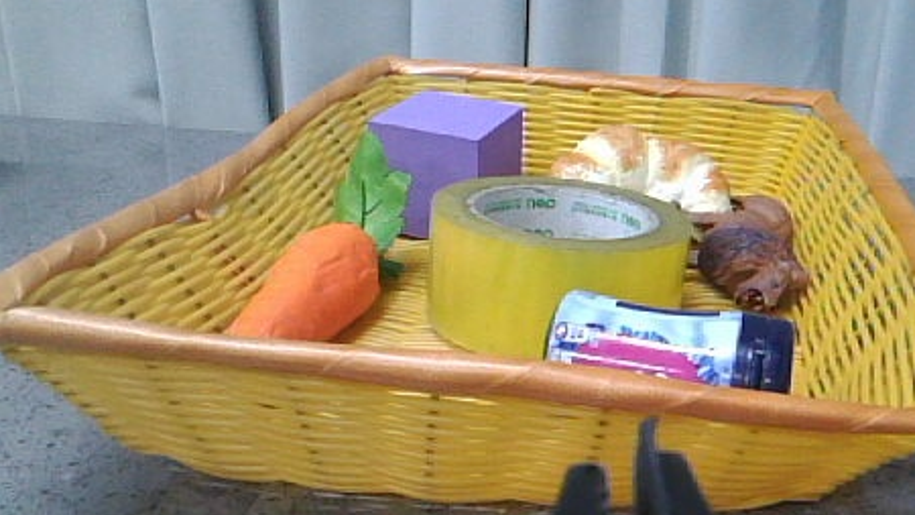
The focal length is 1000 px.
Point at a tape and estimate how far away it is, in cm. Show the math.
Pixel: (556, 263)
Edge pixels: (430, 258), (683, 279)
Size in pixels = √((683 − 430)² + (279 − 258)²) = 254 px
Actual size ≈ 10.3 cm
Depth = focal length × actual size / size in pixels = 1000 × 10.3 / 254 = 40.6 cm
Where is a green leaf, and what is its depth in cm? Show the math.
Pixel: (375, 192)
Edge pixels: (346, 178), (406, 205)
Size in pixels = √((406 − 346)² + (205 − 178)²) = 66 px
Actual size ≈ 3.2 cm
Depth = focal length × actual size / size in pixels = 1000 × 3.2 / 66 = 48.5 cm
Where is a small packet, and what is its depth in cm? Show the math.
Pixel: (672, 349)
Edge pixels: (551, 326), (791, 356)
Size in pixels = √((791 − 551)² + (356 − 326)²) = 242 px
Actual size ≈ 7.7 cm
Depth = focal length × actual size / size in pixels = 1000 × 7.7 / 242 = 31.8 cm
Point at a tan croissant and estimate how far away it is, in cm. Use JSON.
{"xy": [641, 165], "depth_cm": 51.5}
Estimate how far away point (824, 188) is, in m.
0.516
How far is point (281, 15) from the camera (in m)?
0.752
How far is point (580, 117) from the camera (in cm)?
60.9
